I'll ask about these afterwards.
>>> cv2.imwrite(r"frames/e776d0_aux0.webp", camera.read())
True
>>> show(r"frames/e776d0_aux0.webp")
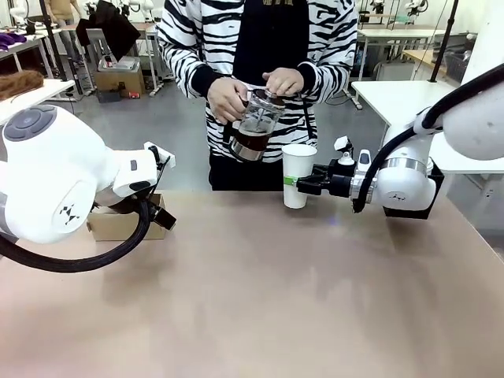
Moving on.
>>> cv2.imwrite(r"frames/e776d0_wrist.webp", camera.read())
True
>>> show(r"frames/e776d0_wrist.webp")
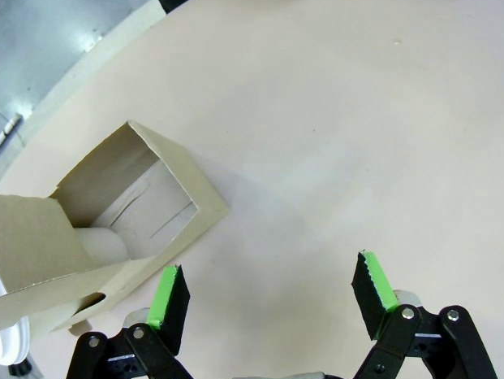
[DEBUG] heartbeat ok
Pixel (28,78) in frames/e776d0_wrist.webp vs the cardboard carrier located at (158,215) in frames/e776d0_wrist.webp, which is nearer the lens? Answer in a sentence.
Looking at pixel (28,78) in frames/e776d0_wrist.webp and the cardboard carrier located at (158,215) in frames/e776d0_wrist.webp, what sits nearer the lens is the cardboard carrier located at (158,215) in frames/e776d0_wrist.webp.
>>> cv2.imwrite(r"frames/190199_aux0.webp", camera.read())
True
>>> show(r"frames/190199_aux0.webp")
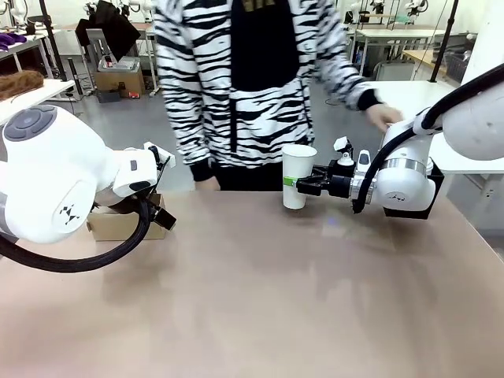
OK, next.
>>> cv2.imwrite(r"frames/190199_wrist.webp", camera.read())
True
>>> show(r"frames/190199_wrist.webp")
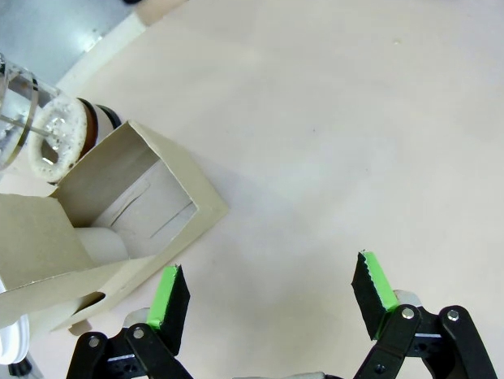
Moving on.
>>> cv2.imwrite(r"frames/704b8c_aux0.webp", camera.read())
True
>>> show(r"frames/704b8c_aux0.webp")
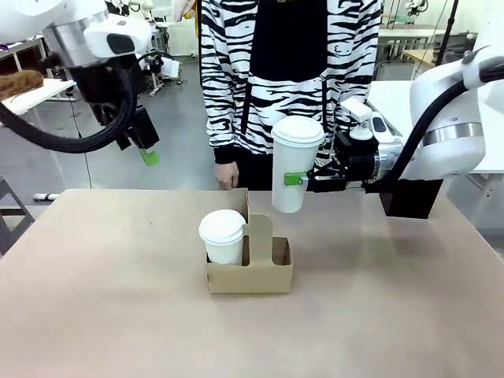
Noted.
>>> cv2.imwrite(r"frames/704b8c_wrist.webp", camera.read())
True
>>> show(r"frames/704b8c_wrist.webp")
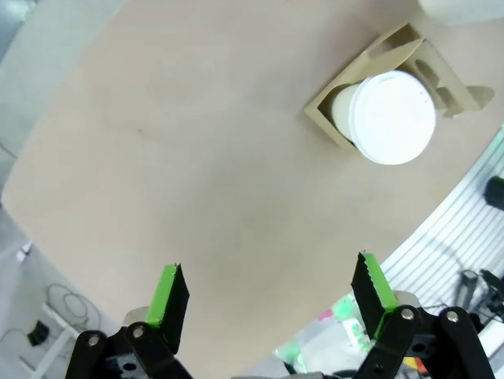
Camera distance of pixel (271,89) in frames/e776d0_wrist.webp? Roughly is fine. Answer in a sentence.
From the look of it, pixel (271,89) in frames/e776d0_wrist.webp is 27 cm from the camera.
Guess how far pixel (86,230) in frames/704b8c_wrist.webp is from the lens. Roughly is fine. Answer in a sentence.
Pixel (86,230) in frames/704b8c_wrist.webp has a depth from the camera of 46 cm.
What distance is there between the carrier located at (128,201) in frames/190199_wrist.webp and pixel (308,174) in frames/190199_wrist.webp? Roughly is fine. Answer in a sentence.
The distance separating the carrier located at (128,201) in frames/190199_wrist.webp and pixel (308,174) in frames/190199_wrist.webp is roughly 18 cm.
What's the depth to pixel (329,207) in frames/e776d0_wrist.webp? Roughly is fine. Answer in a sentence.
Relative to the camera, pixel (329,207) in frames/e776d0_wrist.webp sits at a depth of 25 cm.
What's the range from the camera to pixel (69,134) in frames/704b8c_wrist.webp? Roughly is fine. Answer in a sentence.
The image puts pixel (69,134) in frames/704b8c_wrist.webp at a depth of 42 cm.
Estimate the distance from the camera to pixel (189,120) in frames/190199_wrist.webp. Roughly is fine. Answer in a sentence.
From the look of it, pixel (189,120) in frames/190199_wrist.webp is 28 cm from the camera.
